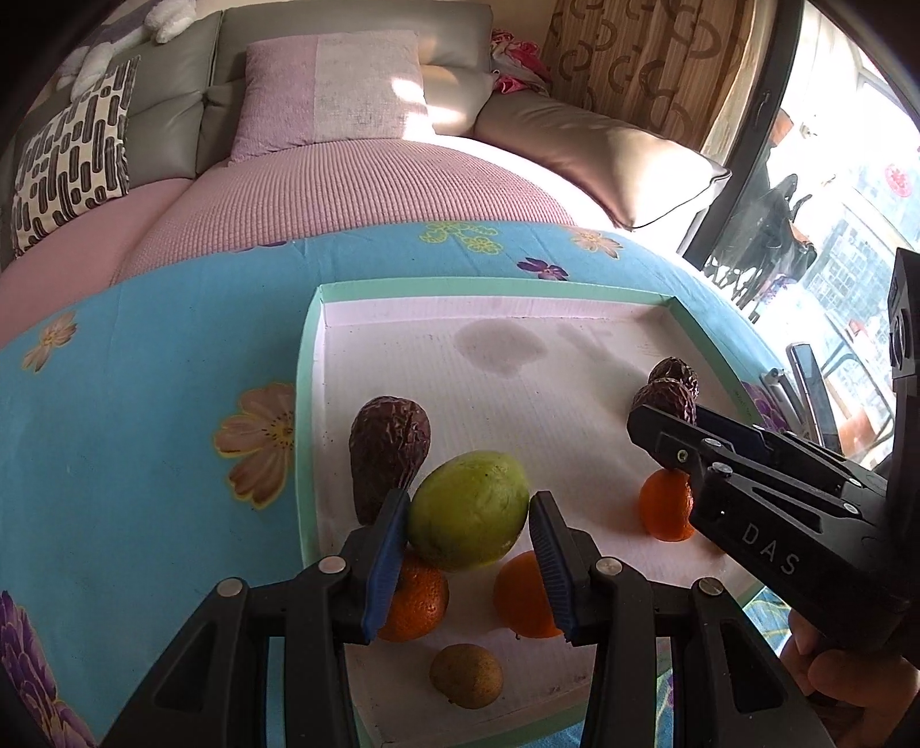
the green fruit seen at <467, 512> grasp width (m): 0.037
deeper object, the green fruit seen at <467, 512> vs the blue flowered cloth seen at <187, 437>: blue flowered cloth
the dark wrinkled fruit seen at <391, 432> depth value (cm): 13.8
